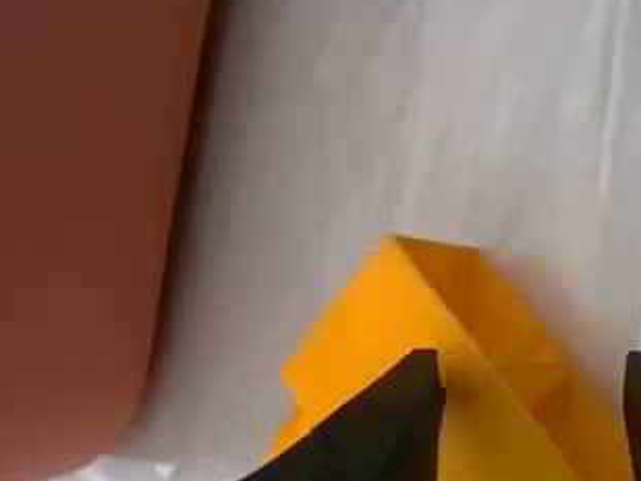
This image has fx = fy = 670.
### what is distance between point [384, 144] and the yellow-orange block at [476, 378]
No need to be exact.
approx. 0.08 m

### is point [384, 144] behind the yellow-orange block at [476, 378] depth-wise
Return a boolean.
true

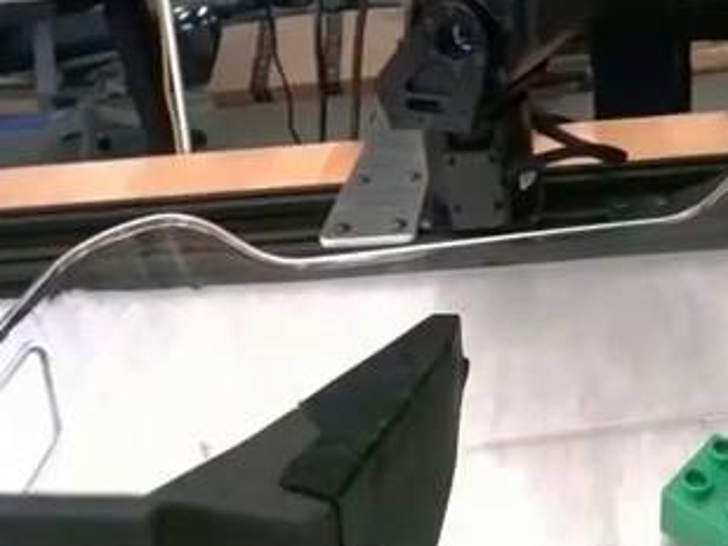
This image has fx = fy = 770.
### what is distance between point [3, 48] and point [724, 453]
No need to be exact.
approx. 2.77 m

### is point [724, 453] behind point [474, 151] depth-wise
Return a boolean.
false

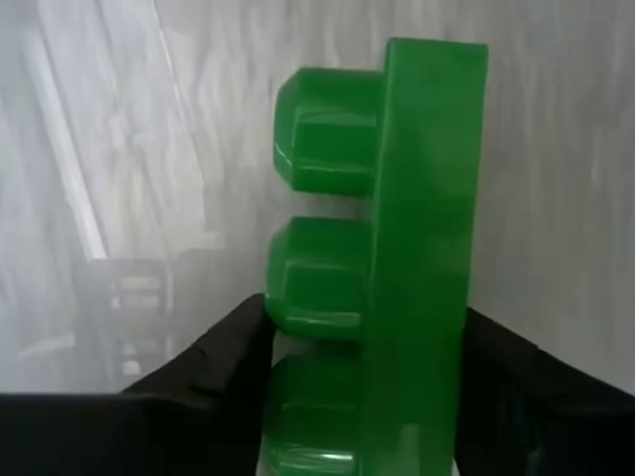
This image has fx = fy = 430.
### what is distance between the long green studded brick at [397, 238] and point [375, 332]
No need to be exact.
approx. 0.02 m

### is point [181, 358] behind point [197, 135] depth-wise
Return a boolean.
false

